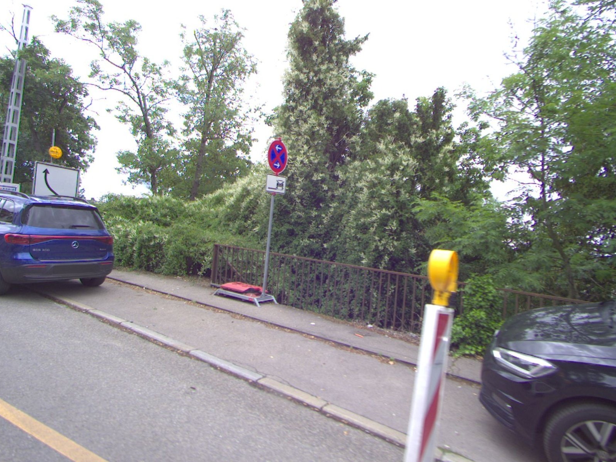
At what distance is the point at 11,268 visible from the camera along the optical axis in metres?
5.86

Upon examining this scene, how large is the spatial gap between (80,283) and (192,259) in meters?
3.14

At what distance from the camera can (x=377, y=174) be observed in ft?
28.1

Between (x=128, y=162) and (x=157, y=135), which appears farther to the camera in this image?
(x=157, y=135)

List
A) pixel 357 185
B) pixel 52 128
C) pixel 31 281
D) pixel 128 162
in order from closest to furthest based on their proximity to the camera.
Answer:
1. pixel 31 281
2. pixel 357 185
3. pixel 128 162
4. pixel 52 128

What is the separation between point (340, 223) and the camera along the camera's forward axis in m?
9.38

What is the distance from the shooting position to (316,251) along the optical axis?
9.61 m

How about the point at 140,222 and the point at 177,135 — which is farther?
the point at 177,135

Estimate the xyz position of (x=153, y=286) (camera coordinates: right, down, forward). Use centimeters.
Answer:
(-321, 112, 790)

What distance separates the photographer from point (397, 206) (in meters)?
8.16

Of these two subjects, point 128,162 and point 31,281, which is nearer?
point 31,281

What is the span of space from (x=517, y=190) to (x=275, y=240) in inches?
226

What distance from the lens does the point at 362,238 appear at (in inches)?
326

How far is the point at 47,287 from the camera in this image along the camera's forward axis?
23.8 ft

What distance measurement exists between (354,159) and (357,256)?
3574 mm

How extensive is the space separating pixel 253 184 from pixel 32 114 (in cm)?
1237

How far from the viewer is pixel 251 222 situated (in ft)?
36.8

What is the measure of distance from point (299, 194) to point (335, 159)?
99.7 inches

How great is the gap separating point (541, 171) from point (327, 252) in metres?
4.80

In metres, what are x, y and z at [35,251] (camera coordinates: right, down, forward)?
(-4.30, 0.31, 6.02)

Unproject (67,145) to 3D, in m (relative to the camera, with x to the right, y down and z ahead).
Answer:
(-12.40, -4.23, 19.85)

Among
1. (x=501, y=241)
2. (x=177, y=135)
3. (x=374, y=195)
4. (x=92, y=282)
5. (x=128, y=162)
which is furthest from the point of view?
(x=177, y=135)

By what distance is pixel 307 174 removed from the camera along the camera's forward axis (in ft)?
32.4
